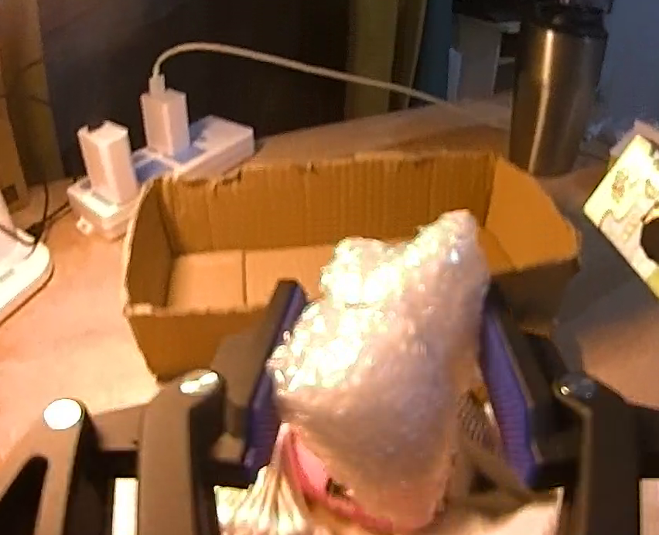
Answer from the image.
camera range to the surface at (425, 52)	102.0 cm
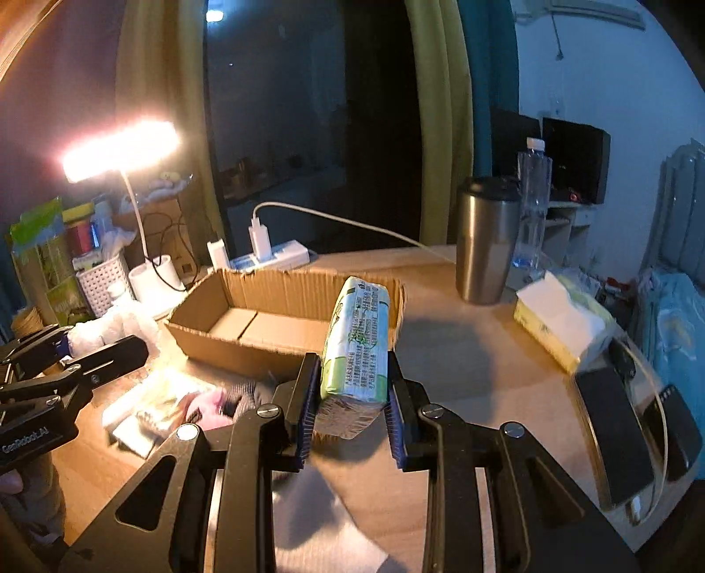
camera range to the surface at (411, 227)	100.2 cm
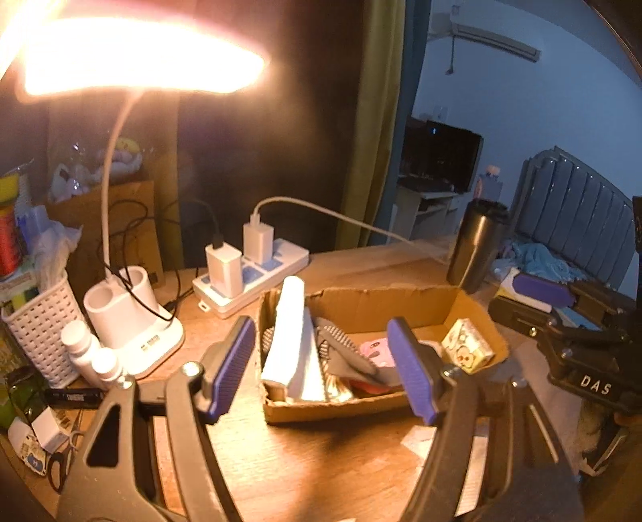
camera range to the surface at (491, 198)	44.2 cm
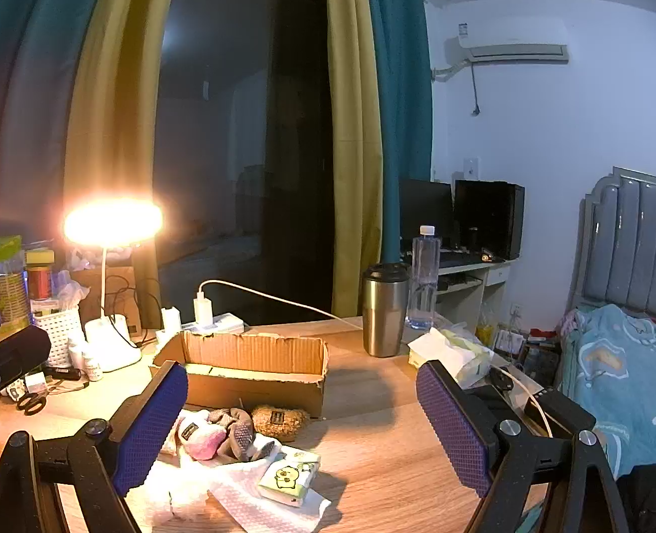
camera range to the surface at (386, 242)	123.1 cm
